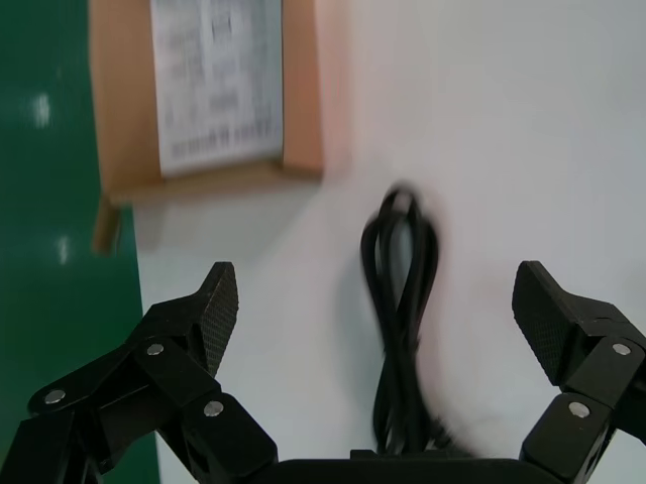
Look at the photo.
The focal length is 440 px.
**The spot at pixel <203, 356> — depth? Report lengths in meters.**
Maybe 0.126 m.

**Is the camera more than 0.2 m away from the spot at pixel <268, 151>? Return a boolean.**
True

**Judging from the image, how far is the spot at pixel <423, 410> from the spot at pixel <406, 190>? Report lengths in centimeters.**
~14.0 cm

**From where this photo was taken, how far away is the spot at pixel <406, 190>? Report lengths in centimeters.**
About 27.2 cm from the camera.

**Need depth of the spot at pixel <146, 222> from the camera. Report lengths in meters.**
It's roughly 0.423 m from the lens.

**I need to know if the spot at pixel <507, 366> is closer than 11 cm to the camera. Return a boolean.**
False

